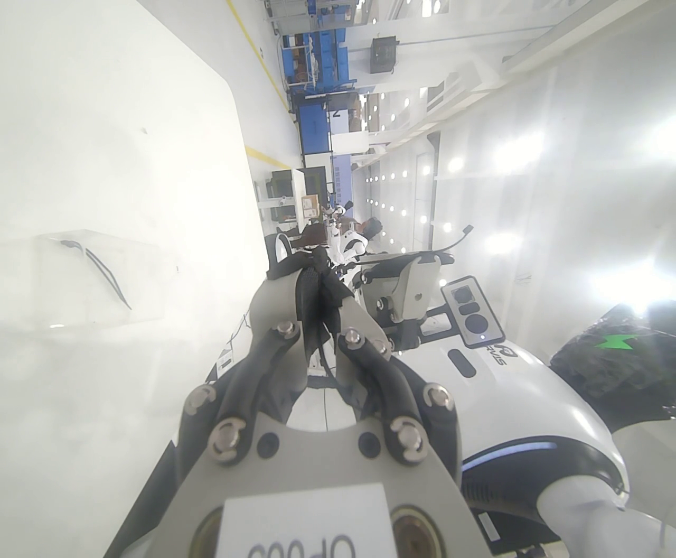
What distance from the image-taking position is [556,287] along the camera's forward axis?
130.79 inches

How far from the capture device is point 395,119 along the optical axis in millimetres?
5884

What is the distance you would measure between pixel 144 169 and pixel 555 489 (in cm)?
71.1

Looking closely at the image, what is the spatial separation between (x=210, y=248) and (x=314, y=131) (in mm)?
6087

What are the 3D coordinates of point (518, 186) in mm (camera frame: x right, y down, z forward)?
(3020, -1414, 3669)

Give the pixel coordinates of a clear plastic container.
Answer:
(85,275)

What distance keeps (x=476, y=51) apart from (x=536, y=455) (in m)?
5.823

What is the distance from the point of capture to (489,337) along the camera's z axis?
8.43 inches

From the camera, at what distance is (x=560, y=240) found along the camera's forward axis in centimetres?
320.8

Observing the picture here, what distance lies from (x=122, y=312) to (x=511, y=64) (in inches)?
221.32

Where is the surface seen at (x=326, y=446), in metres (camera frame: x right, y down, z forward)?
(0.000, 0.043, 0.060)

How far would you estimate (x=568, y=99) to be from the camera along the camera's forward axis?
2983 mm

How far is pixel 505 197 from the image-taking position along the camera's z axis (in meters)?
3.902

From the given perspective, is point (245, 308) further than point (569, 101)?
No

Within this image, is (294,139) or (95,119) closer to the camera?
(95,119)

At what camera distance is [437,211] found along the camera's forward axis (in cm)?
552.4

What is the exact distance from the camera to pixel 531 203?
3525 millimetres

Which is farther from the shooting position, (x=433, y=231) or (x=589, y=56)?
(x=433, y=231)
